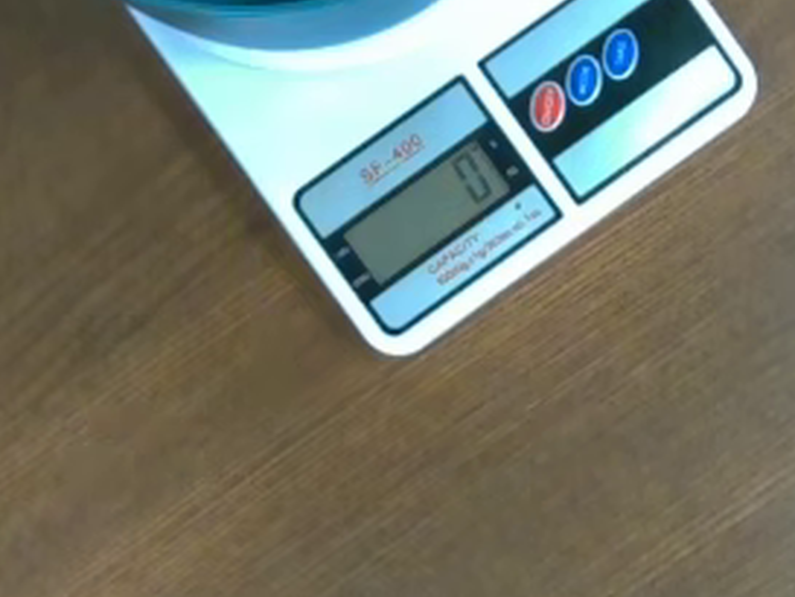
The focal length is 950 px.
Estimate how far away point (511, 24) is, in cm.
30.1
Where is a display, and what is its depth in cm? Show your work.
Pixel: (452, 193)
Edges: (362, 258), (491, 164)
Apparent span = sqrt((491 - 362)^2 + (258 - 164)^2) = 160 px
Real span: about 5.1 cm
Distance from the camera = focal length * real span / apparent span = 950 * 5.1 / 160 = 30.3 cm
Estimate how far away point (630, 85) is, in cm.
30.3
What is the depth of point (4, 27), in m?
0.331
